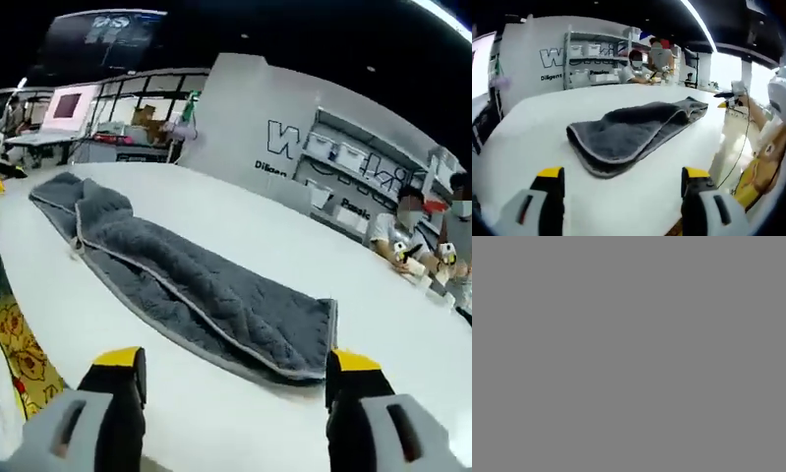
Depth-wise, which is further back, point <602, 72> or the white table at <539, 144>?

Point <602, 72>.

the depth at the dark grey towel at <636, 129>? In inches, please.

10.4 inches.

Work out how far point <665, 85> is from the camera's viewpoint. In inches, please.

56.3 inches.

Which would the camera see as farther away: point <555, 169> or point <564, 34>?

Point <564, 34>.

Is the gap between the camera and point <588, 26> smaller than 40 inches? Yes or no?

No.

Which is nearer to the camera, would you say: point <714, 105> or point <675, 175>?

Point <675, 175>.

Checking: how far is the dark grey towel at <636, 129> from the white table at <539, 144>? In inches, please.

9.7 inches.

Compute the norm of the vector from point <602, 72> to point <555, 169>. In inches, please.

122.6 inches.

